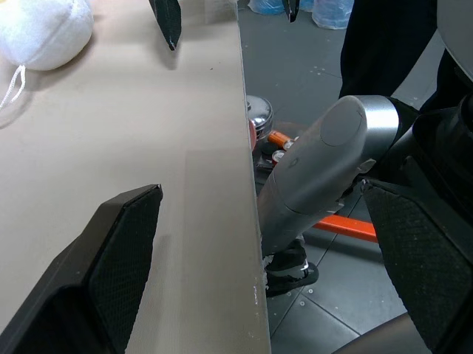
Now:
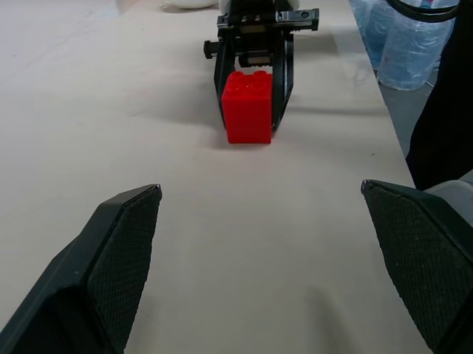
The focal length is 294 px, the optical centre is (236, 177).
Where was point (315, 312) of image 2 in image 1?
hidden
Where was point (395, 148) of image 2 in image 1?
[241, 58]
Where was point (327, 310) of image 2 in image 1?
hidden
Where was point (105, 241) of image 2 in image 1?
on the gripper
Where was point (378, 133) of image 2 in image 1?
[227, 46]
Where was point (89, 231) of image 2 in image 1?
on the gripper
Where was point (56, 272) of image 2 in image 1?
on the gripper
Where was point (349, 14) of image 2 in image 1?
out of view
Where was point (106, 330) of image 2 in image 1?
on the gripper
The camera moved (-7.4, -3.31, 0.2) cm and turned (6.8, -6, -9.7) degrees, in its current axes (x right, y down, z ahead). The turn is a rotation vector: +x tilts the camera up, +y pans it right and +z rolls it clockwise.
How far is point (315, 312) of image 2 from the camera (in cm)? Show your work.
Same point in image 1: hidden, so can't triangulate
Depth ≈ 12.6 cm
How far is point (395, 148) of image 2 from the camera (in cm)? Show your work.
Same point in image 1: (241, 58)
Lens distortion: small
With the camera's turn undone = (241, 58) rotated by (-6.8, 6, 9.7) degrees = (288, 101)
Parallax in x = 288 - 395 = -107 px
Pixels from centre = 288 - 236 = 52 px
Depth = (focal length · move right - pixels from centre · move ahead) / parallax = (294 · (-7.4) - 52 · 0.2) / (-107) = (-2175.6 - 10.4) / (-107) = -2186 / (-107) = 20.4 cm
